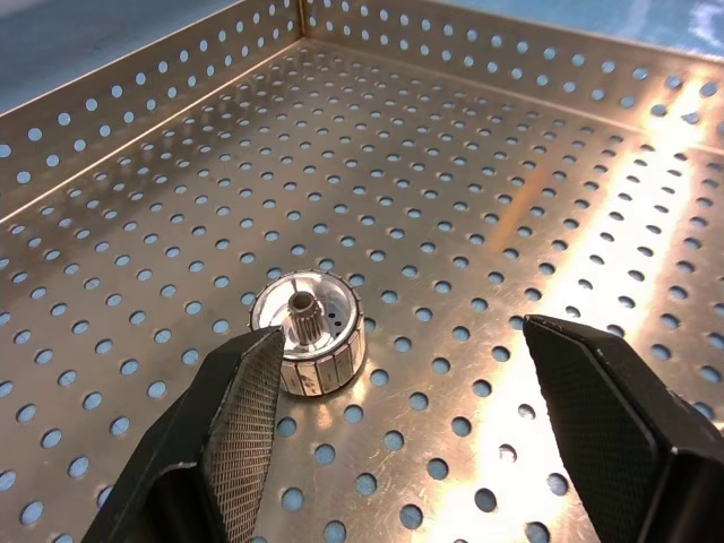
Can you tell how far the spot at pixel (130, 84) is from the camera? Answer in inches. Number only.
9.9
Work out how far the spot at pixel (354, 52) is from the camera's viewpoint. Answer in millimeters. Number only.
329
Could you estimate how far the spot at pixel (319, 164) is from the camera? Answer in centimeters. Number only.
24.6
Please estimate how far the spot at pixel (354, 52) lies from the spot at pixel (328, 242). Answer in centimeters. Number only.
19.3
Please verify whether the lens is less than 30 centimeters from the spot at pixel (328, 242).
yes
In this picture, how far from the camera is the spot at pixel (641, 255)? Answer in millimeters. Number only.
201
